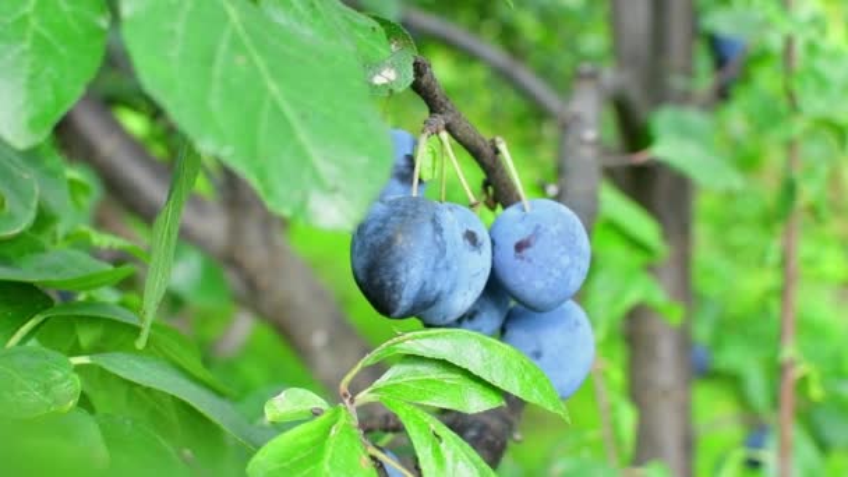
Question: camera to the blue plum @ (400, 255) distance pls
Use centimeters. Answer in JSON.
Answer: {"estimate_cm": 48.2}

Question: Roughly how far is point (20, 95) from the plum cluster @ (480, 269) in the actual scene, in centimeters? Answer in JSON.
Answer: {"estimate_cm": 16.9}

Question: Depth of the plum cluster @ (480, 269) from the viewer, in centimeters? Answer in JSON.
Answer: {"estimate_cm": 50.0}

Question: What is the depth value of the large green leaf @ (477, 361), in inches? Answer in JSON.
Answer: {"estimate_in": 18.1}

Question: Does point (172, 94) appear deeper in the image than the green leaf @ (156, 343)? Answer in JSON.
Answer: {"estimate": false}

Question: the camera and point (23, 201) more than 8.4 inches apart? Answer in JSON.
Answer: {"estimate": true}

